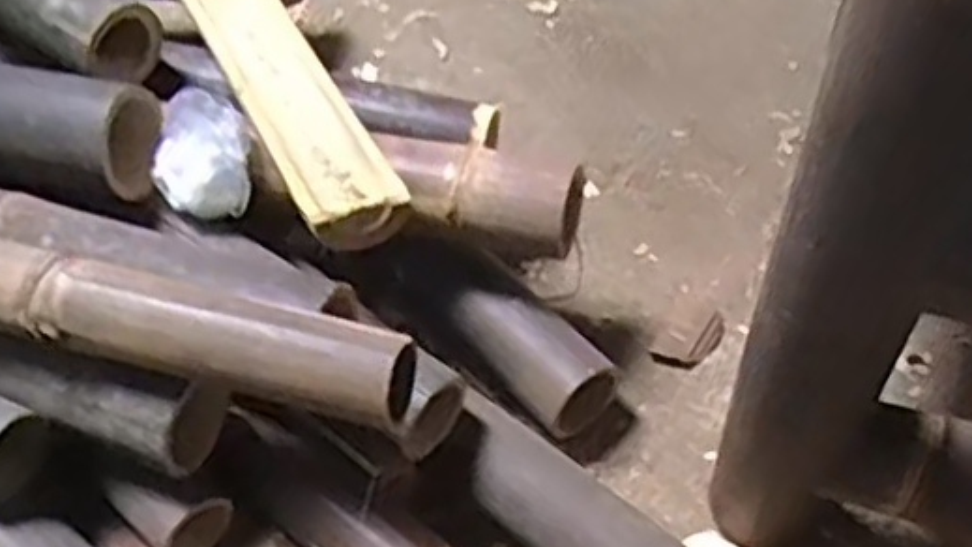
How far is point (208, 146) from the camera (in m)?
0.730
